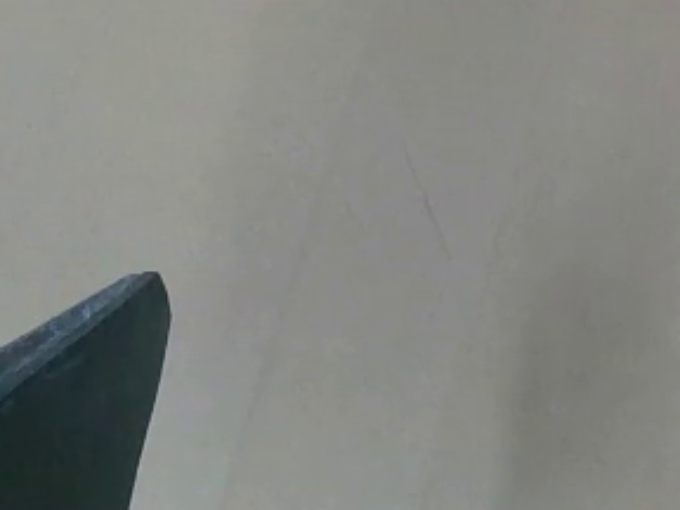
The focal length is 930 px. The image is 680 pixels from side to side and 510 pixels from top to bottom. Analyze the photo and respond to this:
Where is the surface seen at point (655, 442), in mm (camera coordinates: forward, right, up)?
(276, 95, -56)

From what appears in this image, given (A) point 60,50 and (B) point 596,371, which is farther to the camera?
(A) point 60,50

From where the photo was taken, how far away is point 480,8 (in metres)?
0.311

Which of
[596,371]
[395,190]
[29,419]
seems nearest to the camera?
[29,419]

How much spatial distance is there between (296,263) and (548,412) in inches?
3.72

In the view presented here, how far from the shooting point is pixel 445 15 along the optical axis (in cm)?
31.3

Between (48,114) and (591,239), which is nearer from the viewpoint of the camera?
(591,239)

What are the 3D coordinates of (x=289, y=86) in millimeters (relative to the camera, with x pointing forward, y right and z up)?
(322, -17, 59)

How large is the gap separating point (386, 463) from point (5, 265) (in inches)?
5.88

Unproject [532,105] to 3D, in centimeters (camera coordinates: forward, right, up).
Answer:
(30.1, 6.4, 5.0)

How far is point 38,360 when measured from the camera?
11.2cm

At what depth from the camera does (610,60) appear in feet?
0.977

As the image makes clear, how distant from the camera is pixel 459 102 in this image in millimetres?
307

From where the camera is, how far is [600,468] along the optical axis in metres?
0.278

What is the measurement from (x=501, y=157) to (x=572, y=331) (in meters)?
0.061

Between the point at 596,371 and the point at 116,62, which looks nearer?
the point at 596,371

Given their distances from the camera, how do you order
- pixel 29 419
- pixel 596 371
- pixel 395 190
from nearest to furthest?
pixel 29 419
pixel 596 371
pixel 395 190

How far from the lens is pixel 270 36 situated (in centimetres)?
32.6

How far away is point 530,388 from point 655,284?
0.167 ft

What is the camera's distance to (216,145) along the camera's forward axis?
0.324 metres

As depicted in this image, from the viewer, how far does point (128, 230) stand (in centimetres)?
32.6

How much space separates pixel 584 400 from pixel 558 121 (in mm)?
90
